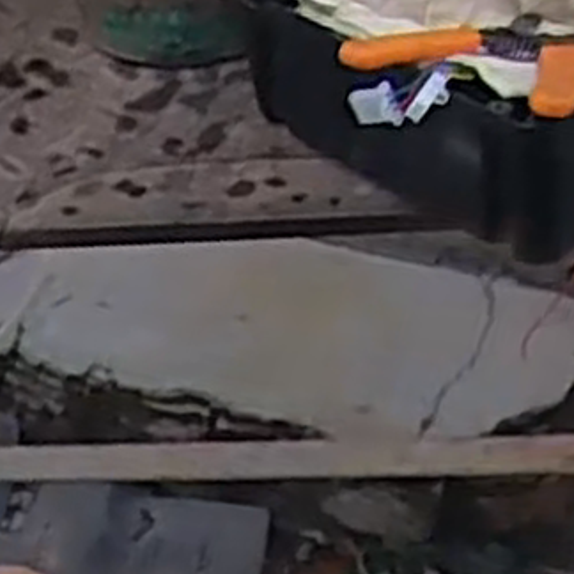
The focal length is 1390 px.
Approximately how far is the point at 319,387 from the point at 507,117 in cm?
85.9

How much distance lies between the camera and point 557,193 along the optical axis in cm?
63.3

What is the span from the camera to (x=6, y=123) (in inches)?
30.28

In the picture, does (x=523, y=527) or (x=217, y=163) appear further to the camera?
(x=523, y=527)

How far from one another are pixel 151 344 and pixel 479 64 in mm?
881

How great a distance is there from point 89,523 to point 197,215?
0.818m

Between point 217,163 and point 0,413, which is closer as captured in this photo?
point 217,163

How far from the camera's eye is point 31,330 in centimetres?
144.8

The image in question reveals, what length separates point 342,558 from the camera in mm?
1401

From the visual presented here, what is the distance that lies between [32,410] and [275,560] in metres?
0.298

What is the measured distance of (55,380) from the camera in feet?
4.773

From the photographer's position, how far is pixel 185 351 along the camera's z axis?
1439 millimetres

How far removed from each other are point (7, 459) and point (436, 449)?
1.326ft

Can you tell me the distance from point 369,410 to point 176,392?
0.649ft

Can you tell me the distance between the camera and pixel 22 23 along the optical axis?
84.5 centimetres

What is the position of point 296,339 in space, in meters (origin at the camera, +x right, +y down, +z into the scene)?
(0.010, 0.053, 1.434)

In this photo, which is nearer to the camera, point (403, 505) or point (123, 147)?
point (123, 147)

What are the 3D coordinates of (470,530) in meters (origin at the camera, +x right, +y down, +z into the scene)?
(0.186, 0.246, 1.418)

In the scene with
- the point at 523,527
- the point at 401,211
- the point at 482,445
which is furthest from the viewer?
the point at 523,527

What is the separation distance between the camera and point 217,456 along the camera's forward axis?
1321 mm

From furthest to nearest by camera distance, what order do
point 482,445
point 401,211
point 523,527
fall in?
1. point 523,527
2. point 482,445
3. point 401,211

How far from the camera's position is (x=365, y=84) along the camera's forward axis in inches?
23.78

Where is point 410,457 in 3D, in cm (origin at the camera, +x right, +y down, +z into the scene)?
(11.5, 15.9, 130.7)
